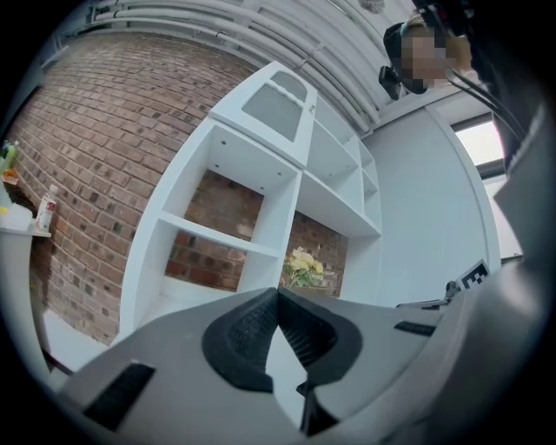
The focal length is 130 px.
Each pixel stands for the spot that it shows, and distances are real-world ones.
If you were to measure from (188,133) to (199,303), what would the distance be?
2.368 ft

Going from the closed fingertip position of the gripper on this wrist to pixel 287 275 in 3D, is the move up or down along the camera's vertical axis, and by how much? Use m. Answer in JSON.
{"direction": "down", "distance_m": 0.172}

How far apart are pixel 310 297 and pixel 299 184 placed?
1.039 ft

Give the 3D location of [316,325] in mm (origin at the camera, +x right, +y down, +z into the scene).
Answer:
(23, 60, 61)

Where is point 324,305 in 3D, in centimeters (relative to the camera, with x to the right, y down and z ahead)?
(3.0, 5.4, 7.1)

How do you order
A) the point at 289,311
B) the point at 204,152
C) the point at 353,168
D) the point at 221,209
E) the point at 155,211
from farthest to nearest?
the point at 353,168 > the point at 221,209 > the point at 204,152 > the point at 155,211 > the point at 289,311

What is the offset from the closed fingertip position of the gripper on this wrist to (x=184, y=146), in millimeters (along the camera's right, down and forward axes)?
(-198, -206, 106)

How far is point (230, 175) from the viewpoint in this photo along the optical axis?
45.5 cm

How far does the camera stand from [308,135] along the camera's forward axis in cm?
40.0

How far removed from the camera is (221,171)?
1.462 feet

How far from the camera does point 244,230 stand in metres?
0.576

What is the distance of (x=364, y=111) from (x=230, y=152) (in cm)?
182.3

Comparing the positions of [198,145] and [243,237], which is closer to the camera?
[198,145]

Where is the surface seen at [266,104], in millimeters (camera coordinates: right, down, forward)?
(-33, -369, 336)

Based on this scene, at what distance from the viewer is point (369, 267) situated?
26.53 inches

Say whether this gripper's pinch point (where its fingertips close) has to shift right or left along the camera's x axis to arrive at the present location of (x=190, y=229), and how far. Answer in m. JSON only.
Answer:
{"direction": "left", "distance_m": 0.159}

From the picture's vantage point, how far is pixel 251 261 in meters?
0.413

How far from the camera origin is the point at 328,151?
61.9cm

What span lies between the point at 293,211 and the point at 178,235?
437 mm

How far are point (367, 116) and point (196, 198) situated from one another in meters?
1.950

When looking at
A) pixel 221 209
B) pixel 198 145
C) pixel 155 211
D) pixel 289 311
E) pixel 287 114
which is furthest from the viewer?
pixel 221 209

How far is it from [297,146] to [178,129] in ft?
1.890

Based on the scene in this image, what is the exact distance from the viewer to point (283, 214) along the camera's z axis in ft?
1.143

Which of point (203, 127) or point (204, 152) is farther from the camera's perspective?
point (204, 152)

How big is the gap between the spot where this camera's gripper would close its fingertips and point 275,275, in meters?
0.185

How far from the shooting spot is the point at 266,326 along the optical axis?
8.5cm

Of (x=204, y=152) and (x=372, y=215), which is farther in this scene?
(x=372, y=215)
